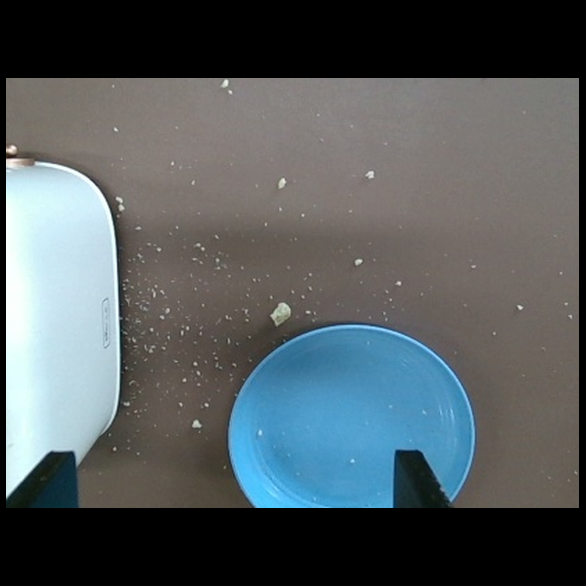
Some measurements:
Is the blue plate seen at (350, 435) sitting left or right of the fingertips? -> Right
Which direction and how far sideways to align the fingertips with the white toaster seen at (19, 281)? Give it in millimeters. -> Left by 123 millimeters
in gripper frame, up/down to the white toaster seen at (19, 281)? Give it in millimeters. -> Up by 40 millimeters
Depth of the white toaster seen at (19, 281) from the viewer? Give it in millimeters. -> 281 millimeters
